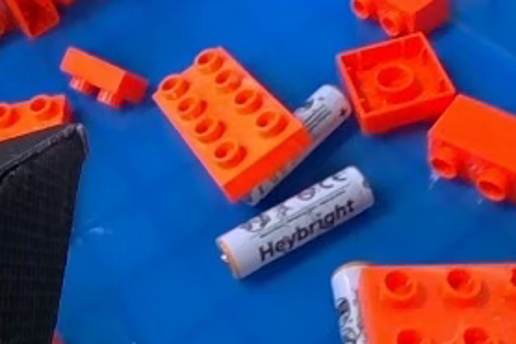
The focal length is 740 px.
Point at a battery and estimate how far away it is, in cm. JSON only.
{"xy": [322, 207], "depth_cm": 21.2}
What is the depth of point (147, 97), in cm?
27.2
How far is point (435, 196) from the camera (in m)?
0.22
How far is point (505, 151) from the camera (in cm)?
20.9
